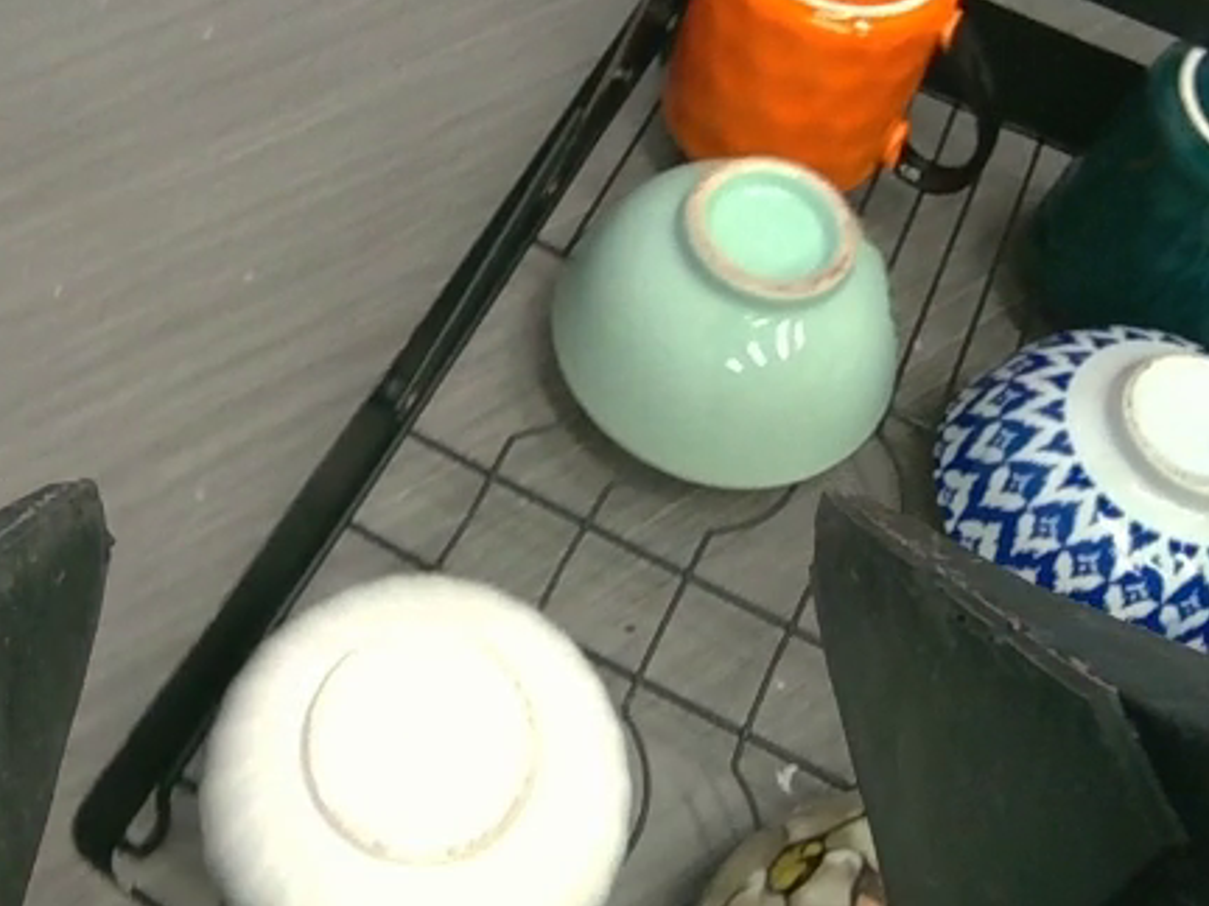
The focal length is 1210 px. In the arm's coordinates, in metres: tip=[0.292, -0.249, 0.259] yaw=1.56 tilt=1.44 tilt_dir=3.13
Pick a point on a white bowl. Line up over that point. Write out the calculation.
White bowl: pixel (412, 753)
Where the gripper would land: (421, 804)
Error right in the image ≈ -0.002 m
Error up in the image ≈ 0.012 m
Image right, in the arm's axes = (cos(yaw), sin(yaw)) = (cos(1.56), sin(1.56)) = (0.011, 1.000)
Image up, in the arm's axes = (-sin(yaw), cos(yaw)) = (-1.000, 0.011)
Move = error right × image right + error up × image up = -0.002 × (0.011, 1.000) + 0.012 × (-1.000, 0.011) = (-0.012, -0.002) m
Goal = tip + move = (0.292, -0.249) + (-0.012, -0.002) = (0.280, -0.251) m
Length of the move = √((-0.012)² + (-0.002)²) = 0.012 m
Lined up to begin with (within 0.02 m)? 0.012 < 0.02, so yes
